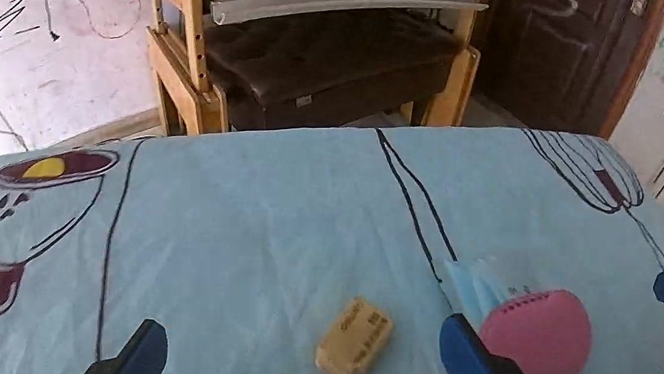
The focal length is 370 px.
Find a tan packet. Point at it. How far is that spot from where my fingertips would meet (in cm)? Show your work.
Where the fingertips would meet: at (300, 320), depth: about 13.1 cm
Tan packet: at (354, 348), depth: about 13.2 cm
Ahead = object depth - fingertip depth = 13.2 - 13.1 = 0.1 cm
Right of the fingertips: about 2.0 cm
Down from the fingertips: about 1.2 cm
Total distance = sqrt(ahead^2 + right^2 + down^2) = sqrt(0.1^2 + 2.0^2 + 1.2^2) = 2.3 cm
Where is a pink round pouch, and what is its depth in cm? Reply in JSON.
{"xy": [538, 344], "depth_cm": 12.5}
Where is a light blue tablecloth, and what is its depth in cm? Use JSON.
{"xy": [239, 247], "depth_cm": 17.0}
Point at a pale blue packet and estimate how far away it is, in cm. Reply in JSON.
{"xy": [471, 280], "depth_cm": 15.8}
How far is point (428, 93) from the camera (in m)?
1.24
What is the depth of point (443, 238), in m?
0.18
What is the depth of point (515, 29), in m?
1.41
